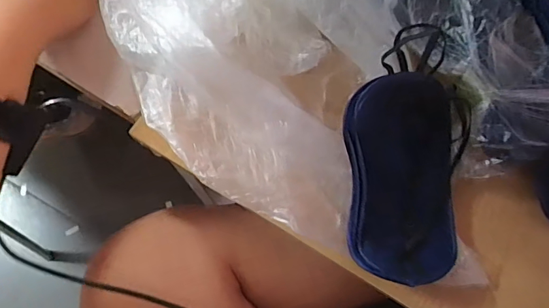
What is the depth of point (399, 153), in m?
0.35
